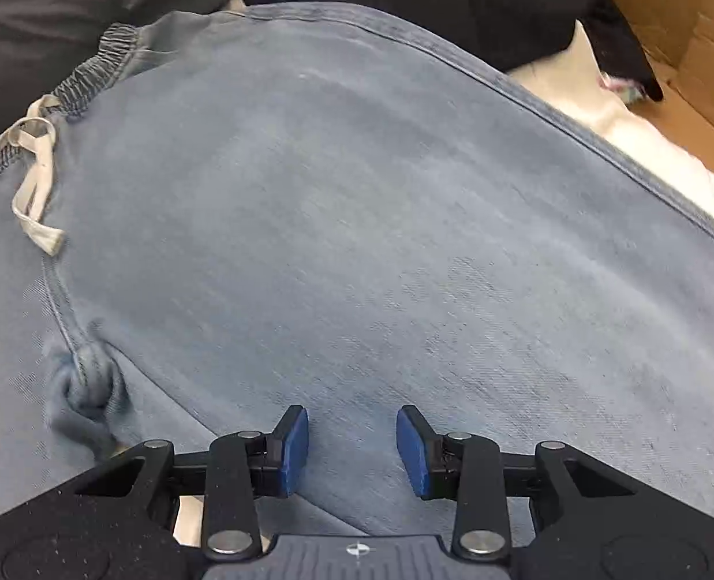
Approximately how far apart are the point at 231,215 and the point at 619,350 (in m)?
0.198

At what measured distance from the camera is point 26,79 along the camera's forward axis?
0.926 ft

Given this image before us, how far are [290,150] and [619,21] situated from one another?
0.356 metres

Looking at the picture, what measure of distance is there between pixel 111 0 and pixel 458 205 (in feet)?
1.202

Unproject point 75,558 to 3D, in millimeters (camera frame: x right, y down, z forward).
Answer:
(-41, 38, 43)

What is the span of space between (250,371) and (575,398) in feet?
0.456

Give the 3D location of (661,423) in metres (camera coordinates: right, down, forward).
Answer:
(0.139, 0.059, 0.154)

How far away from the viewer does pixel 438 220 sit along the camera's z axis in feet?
0.640

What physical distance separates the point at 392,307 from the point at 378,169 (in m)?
0.070

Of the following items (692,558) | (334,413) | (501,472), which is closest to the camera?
(692,558)

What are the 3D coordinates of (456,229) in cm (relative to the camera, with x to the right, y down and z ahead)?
(4.5, -2.8, 19.3)

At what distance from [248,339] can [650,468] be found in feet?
0.618

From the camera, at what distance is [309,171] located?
0.212 m

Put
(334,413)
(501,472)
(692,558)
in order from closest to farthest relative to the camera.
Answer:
(692,558) < (501,472) < (334,413)

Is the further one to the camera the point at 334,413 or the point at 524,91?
the point at 524,91

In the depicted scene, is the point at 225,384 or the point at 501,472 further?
the point at 225,384

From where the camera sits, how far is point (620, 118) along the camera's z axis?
23.1 cm

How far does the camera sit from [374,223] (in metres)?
0.199

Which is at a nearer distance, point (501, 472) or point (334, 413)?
point (501, 472)

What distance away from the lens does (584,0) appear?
232 millimetres

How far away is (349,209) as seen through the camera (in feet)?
0.662

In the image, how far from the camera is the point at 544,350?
0.566 ft

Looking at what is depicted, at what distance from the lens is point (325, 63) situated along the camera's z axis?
0.233m
